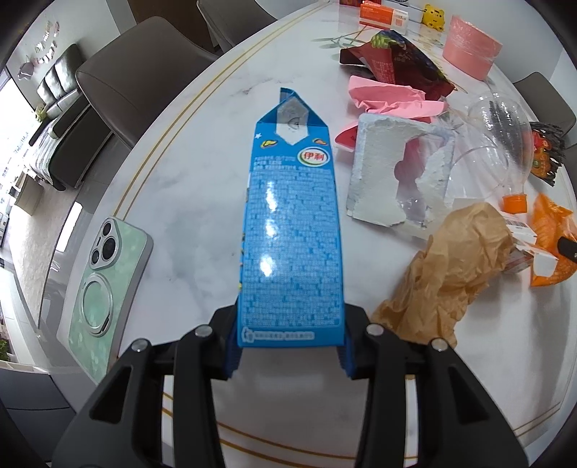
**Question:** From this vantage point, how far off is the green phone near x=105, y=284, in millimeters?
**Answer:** The green phone near x=105, y=284 sits about 139 mm away.

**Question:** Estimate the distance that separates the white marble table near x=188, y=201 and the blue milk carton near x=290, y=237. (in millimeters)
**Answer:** My estimate is 129 mm.

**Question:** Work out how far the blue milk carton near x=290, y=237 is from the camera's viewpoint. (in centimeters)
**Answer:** The camera is 8.5 cm from the blue milk carton near x=290, y=237.

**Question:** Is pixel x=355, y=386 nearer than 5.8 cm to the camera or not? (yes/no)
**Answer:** no

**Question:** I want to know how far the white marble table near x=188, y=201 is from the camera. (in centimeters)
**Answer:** 17.5 cm from the camera.

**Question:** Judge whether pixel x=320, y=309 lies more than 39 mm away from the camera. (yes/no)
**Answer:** yes

